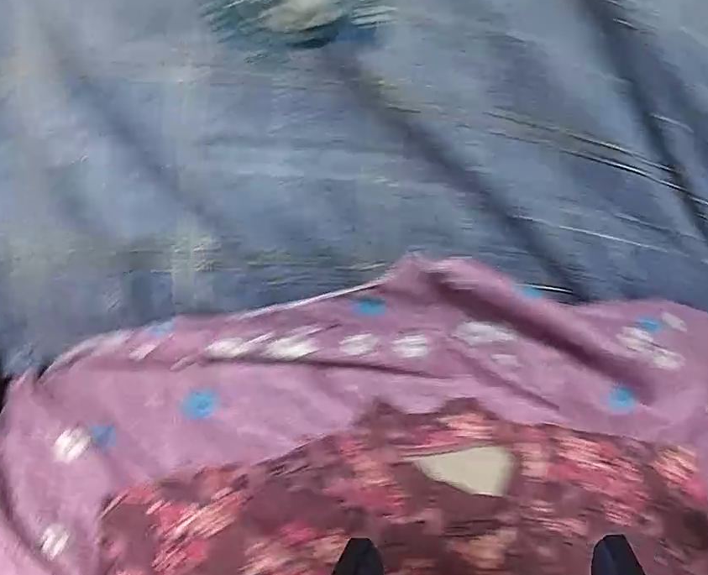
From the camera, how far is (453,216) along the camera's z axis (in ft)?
1.505

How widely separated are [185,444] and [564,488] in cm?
27.5

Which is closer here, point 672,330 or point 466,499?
point 466,499

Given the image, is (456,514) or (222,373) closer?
(456,514)

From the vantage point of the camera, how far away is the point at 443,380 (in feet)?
1.399

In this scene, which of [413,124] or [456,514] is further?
[413,124]

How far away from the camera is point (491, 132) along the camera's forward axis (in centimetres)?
42.9

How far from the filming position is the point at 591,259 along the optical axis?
48.5 cm

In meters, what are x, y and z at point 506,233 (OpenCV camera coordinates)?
(0.138, -0.053, 0.469)

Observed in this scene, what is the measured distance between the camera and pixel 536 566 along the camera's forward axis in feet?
0.897

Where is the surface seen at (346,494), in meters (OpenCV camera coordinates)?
(-0.008, 0.125, 0.299)

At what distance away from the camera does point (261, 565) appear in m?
0.272

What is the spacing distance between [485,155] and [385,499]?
30.0 cm

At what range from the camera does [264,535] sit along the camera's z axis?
11.19 inches

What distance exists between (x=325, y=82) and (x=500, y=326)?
10.33 inches

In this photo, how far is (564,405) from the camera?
1.317ft

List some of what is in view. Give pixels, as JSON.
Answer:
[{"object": "lilac cloth", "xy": [278, 389]}]

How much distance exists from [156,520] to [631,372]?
40.9 cm
